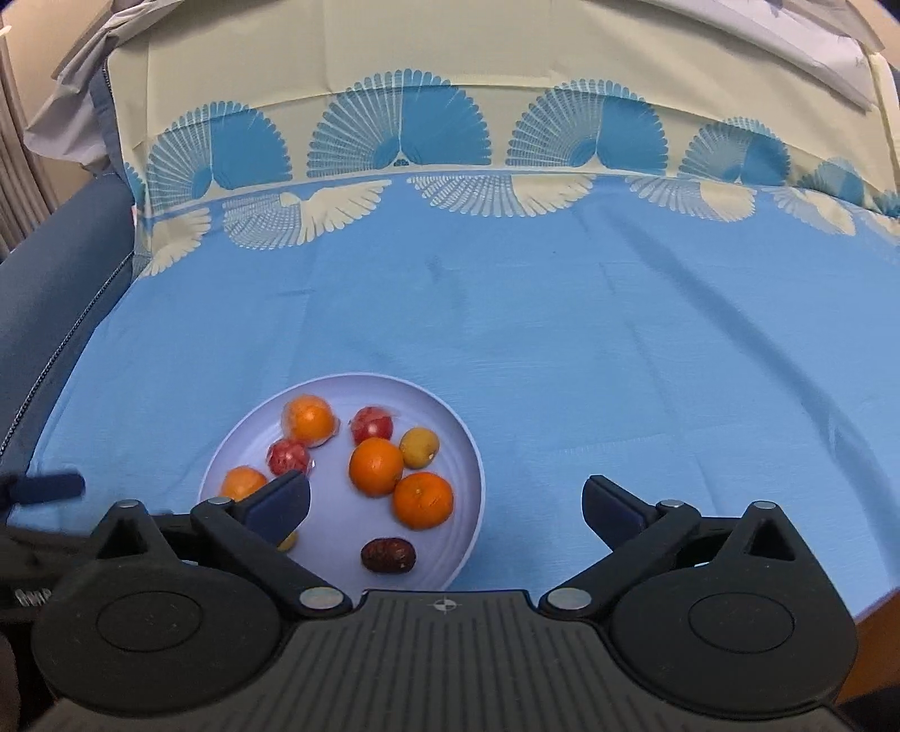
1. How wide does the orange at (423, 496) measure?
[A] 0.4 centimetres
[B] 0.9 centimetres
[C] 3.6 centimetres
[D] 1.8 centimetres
[C] 3.6 centimetres
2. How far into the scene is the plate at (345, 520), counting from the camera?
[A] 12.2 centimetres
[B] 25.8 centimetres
[B] 25.8 centimetres
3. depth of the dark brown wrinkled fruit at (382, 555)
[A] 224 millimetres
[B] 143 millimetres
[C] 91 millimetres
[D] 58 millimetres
[A] 224 millimetres
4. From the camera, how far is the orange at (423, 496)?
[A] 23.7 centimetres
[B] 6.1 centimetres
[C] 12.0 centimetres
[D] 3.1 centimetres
[A] 23.7 centimetres
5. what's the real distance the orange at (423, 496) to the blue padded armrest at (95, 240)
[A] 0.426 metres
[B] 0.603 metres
[B] 0.603 metres
